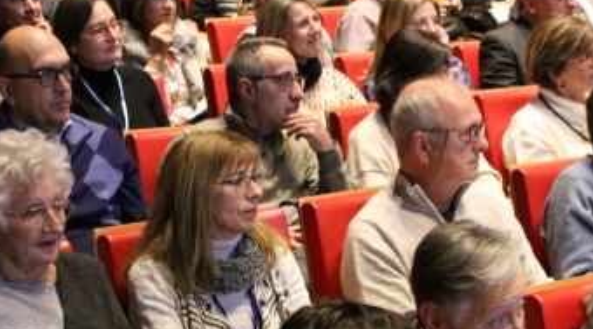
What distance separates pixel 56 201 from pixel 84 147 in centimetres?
100

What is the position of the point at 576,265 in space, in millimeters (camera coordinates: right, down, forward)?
(692, 250, 3276)

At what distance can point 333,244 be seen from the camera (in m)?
3.26

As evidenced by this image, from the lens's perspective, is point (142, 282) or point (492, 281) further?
point (142, 282)

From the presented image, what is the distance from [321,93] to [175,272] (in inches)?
74.8

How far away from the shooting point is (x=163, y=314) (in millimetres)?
2836

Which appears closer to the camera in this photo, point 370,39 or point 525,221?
point 525,221

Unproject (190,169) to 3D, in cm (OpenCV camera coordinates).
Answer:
(-23, 1, 287)

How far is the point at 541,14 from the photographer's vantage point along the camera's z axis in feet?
17.5

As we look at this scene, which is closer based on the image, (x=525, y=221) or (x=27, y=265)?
(x=27, y=265)

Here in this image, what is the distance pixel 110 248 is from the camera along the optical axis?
3006mm

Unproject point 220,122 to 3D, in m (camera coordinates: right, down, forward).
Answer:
(-0.22, -0.12, 3.89)

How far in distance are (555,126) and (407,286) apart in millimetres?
1250

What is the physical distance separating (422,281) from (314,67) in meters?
2.42

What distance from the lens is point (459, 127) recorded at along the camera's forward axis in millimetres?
3184

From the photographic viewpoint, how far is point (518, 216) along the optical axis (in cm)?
358

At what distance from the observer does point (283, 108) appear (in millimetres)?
3841

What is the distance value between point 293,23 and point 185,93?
0.85 m

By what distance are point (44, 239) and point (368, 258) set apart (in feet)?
2.58

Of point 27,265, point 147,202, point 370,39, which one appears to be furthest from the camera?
point 370,39

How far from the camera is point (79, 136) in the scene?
3692 mm

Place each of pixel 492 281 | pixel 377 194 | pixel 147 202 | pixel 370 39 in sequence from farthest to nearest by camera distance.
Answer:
pixel 370 39 → pixel 147 202 → pixel 377 194 → pixel 492 281

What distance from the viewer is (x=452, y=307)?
2278mm
